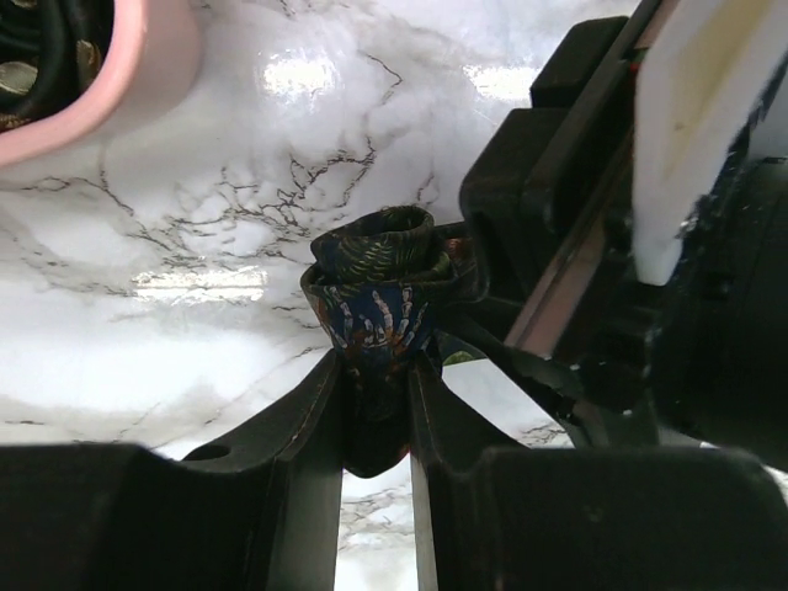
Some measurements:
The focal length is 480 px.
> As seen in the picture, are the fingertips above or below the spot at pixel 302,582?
above
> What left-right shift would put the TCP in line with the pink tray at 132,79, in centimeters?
left by 4 centimeters
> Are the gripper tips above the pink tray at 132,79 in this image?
no
